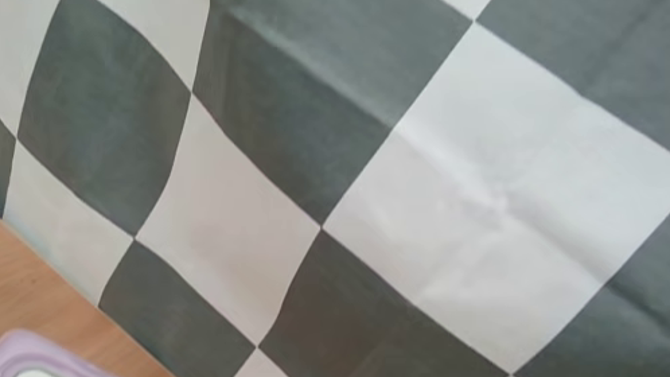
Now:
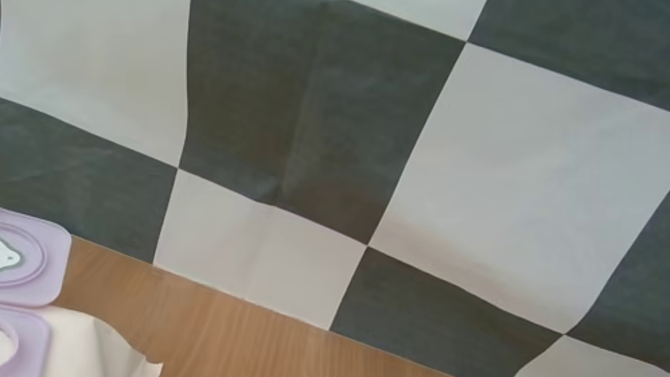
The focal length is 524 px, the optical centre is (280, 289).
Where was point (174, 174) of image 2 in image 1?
[252, 350]
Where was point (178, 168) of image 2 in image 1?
[256, 347]
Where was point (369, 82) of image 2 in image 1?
[424, 368]
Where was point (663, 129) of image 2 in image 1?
out of view
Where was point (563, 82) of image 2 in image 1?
out of view
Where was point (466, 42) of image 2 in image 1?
[510, 375]
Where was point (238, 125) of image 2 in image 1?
[313, 344]
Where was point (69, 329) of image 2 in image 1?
out of view
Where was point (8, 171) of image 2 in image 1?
[127, 295]
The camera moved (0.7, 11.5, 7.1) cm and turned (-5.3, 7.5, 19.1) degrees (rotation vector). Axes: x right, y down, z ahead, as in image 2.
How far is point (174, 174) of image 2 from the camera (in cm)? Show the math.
In image 1: (252, 350)
Lens distortion: small
Corrected for the turn = (252, 350) rotated by (5.3, -7.5, -19.1) degrees = (198, 320)
Parallax in y = 320 − 174 = 146 px
Pixels from centre = 320 − 289 = 31 px
Depth = (focal length × move down − pixels from centre × move ahead) ÷ parallax = (524 × 11.5 − 31 × 7.1) ÷ 146 = (6026 − 220.1) ÷ 146 = 5805.9 ÷ 146 = 39.8 cm
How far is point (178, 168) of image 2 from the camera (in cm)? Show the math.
In image 1: (256, 347)
Lens distortion: small
Corrected for the turn = (256, 347) rotated by (5.3, -7.5, -19.1) degrees = (201, 316)
Parallax in y = 316 − 168 = 148 px
Pixels from centre = 316 − 289 = 27 px
Depth = (focal length × move down − pixels from centre × move ahead) ÷ parallax = (524 × 11.5 − 27 × 7.1) ÷ 148 = (6026 − 191.7) ÷ 148 = 5834.3 ÷ 148 = 39.4 cm
